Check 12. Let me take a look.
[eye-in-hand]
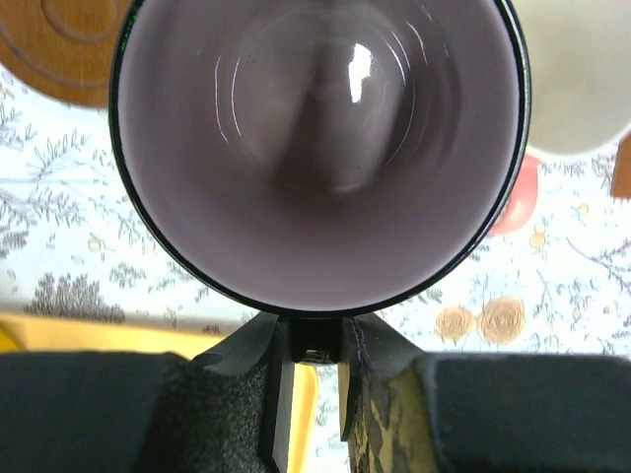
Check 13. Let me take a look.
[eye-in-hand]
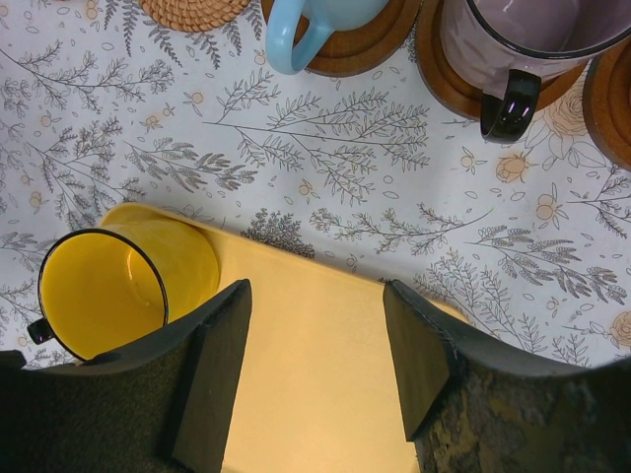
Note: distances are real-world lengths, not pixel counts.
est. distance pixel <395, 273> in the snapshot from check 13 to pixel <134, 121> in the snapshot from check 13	235 mm
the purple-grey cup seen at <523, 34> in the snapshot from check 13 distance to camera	238 mm
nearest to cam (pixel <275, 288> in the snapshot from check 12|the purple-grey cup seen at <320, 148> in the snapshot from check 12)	Pixel <275, 288> in the snapshot from check 12
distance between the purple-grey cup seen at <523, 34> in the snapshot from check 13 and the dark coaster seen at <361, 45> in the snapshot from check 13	101 mm
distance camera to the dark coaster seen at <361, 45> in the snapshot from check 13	259 mm
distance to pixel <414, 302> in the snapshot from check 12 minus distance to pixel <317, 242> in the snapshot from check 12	169 mm
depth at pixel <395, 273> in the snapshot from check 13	288 mm
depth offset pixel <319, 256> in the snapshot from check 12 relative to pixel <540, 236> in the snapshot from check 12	-180 mm
